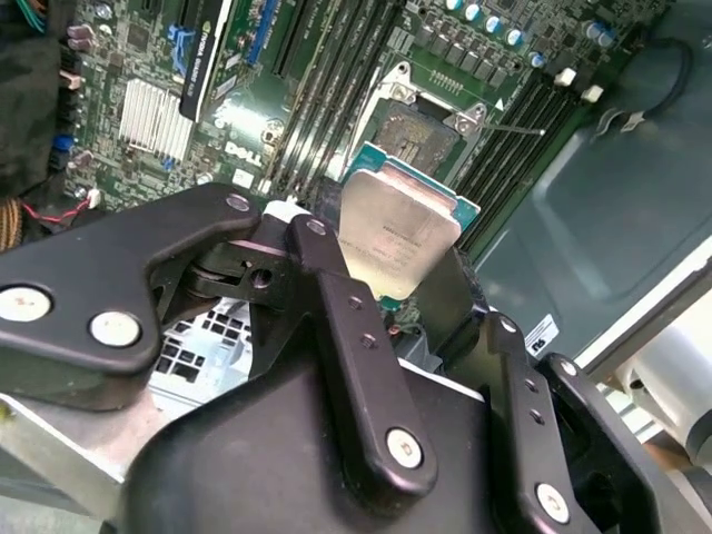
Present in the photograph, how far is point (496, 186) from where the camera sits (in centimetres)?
30.8

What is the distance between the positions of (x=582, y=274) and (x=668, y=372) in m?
0.197

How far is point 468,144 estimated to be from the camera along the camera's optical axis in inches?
11.53

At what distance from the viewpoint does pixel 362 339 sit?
0.254 feet

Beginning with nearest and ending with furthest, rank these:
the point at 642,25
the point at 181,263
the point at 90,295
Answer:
the point at 90,295, the point at 181,263, the point at 642,25

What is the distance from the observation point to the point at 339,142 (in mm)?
296

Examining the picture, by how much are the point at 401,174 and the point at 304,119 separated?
0.559 feet

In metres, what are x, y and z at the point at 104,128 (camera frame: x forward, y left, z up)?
(0.301, 0.172, 0.094)

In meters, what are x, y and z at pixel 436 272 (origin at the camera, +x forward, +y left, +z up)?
(0.152, -0.028, -0.002)

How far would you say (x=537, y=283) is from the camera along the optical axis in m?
0.264

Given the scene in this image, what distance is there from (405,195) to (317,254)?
0.051 m

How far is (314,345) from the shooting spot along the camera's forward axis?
0.080 metres

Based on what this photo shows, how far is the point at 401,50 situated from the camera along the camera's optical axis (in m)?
0.264

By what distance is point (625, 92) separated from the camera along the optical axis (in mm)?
255

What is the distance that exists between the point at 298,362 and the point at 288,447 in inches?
0.70

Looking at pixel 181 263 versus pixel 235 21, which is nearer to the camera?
pixel 181 263

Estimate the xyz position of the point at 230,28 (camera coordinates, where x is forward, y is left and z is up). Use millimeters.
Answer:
(201, 56, 108)

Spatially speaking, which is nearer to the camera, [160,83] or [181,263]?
[181,263]

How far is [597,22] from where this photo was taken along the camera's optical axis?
0.817 feet

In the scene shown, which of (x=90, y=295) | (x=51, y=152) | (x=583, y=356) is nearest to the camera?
(x=90, y=295)

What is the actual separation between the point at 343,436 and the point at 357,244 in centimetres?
9.1

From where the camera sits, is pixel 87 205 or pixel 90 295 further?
pixel 87 205

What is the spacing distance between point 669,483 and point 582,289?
0.505 ft
